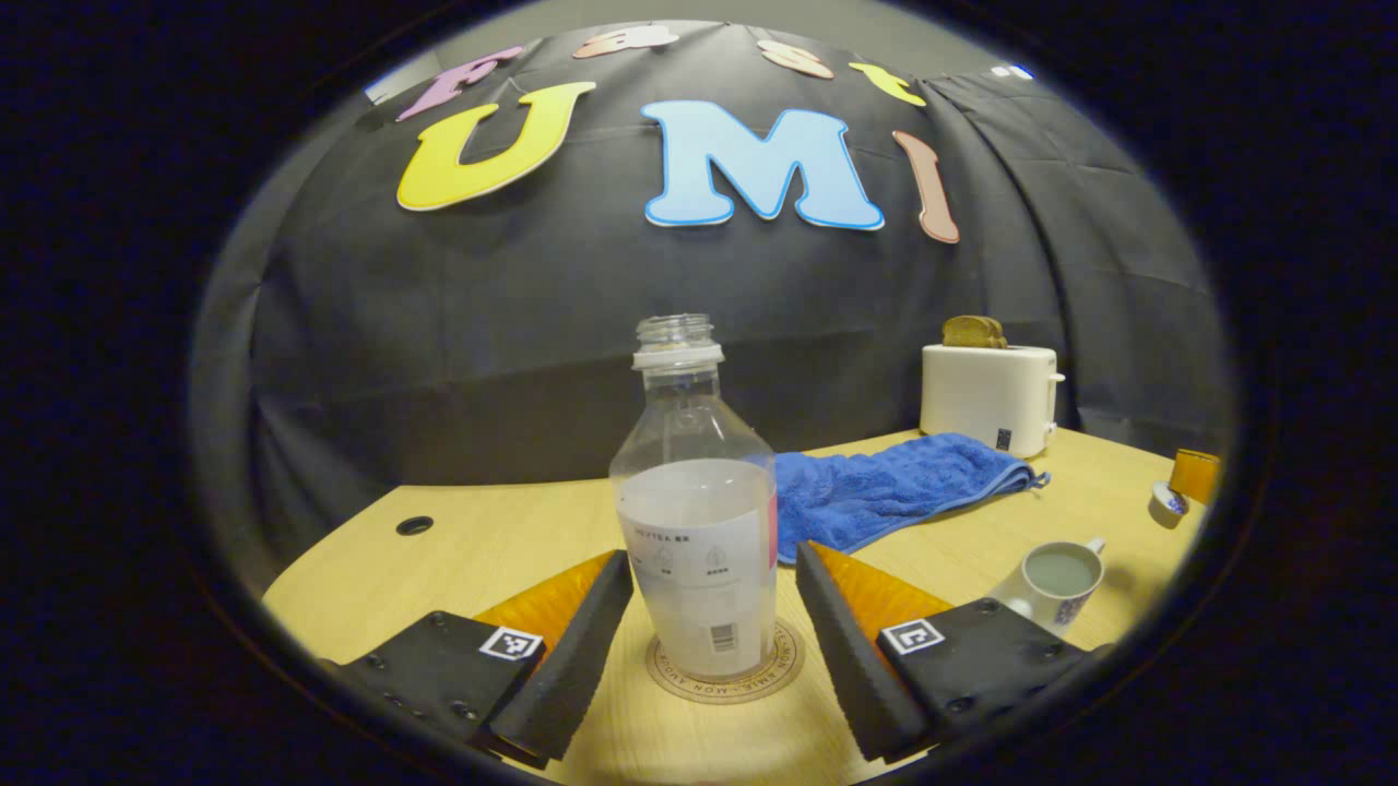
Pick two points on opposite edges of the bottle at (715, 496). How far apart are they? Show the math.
Real size: about 5.6 cm
Opposite edges: (616, 502), (774, 493)
Apparent size = sqrt((774 - 616)^2 + (502 - 493)^2) = 158 px
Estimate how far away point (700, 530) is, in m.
0.11
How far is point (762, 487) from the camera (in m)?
0.12
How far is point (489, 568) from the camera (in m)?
0.27
